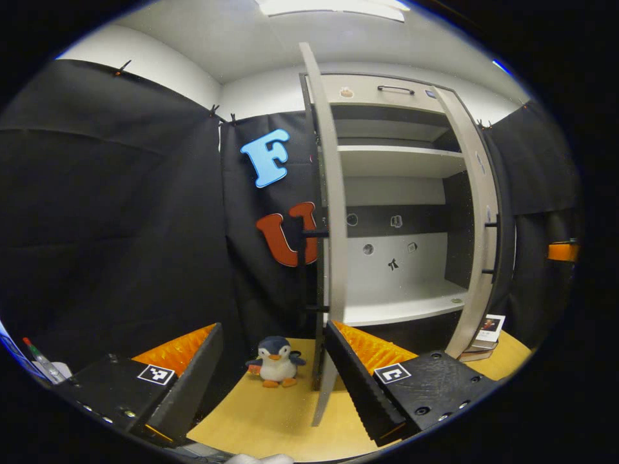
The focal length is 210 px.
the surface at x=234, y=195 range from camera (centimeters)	101
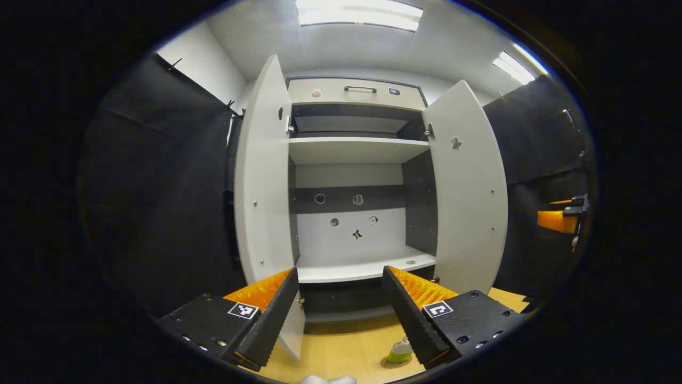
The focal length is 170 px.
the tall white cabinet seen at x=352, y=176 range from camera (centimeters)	73
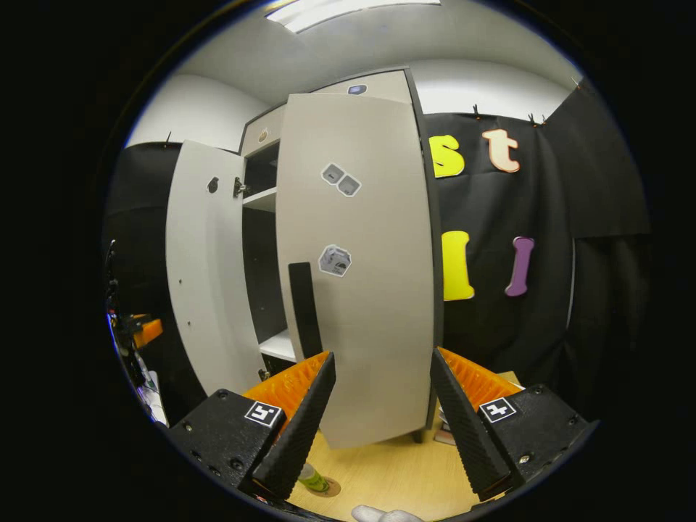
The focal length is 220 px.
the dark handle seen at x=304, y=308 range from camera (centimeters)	31
